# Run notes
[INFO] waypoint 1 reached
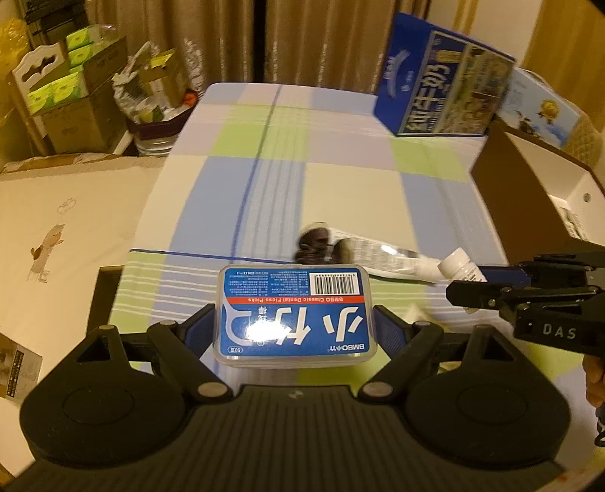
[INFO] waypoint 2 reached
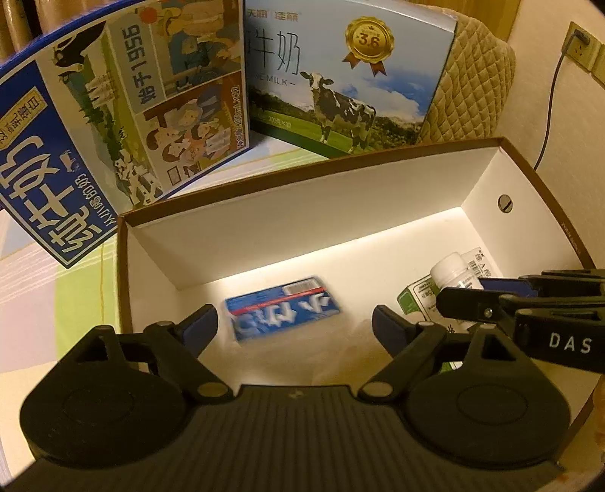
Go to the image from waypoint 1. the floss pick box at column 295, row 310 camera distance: 14 cm.
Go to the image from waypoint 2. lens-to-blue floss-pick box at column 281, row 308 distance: 21 cm.
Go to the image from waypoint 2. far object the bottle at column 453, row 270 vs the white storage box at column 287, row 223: The white storage box.
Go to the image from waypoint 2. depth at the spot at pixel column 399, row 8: 18 cm.
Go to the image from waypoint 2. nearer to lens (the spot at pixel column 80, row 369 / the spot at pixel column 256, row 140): The spot at pixel column 80, row 369.
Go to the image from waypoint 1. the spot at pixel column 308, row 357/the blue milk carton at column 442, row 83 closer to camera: The spot at pixel column 308, row 357.
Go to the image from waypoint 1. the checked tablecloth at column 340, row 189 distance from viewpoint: 37 cm.
